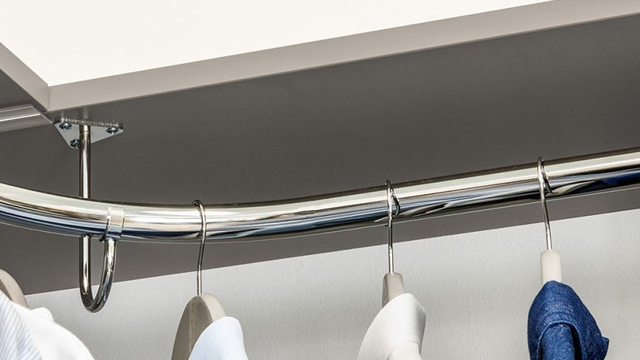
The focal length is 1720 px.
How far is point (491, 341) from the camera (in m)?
1.449
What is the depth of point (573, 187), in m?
1.157
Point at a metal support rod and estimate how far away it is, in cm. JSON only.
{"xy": [84, 195], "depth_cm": 124.2}
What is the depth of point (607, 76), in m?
1.203
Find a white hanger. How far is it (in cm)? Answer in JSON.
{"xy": [193, 320], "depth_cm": 120.6}
